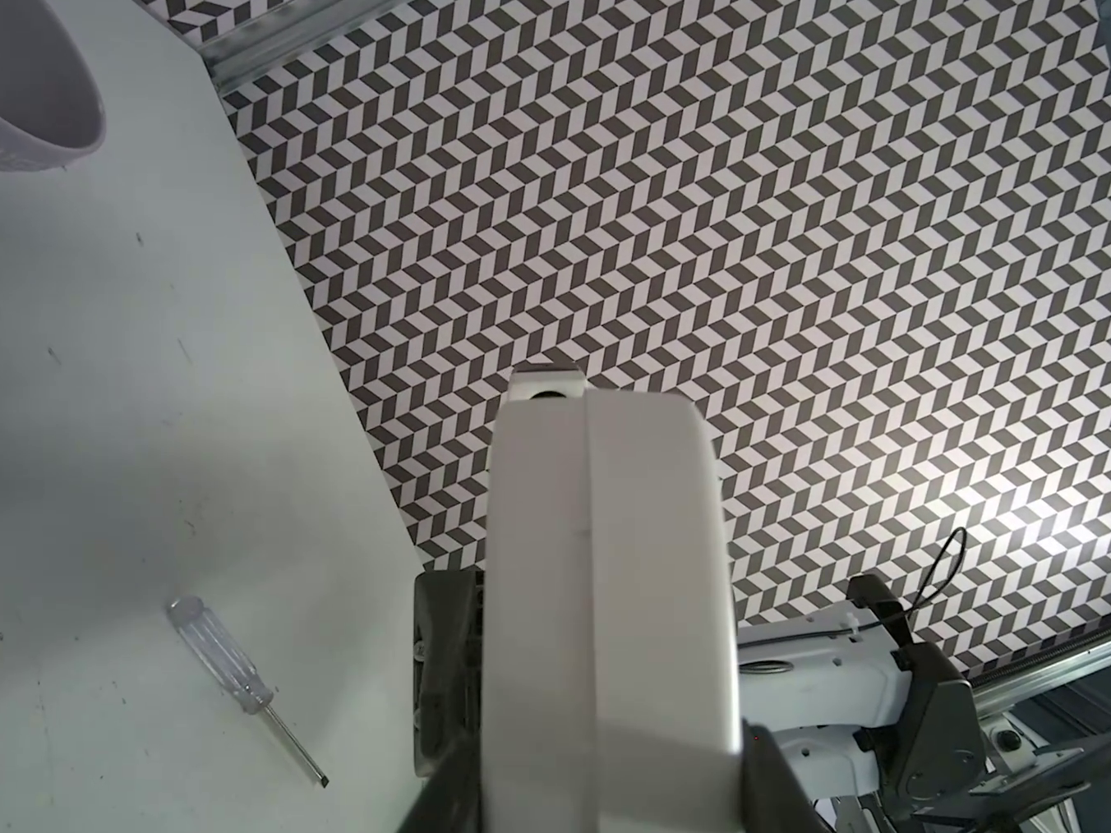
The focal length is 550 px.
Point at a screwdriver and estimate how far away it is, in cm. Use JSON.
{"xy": [200, 629], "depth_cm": 31.9}
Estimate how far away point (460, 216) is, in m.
0.665
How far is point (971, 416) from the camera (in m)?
0.664
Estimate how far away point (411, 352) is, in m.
0.688
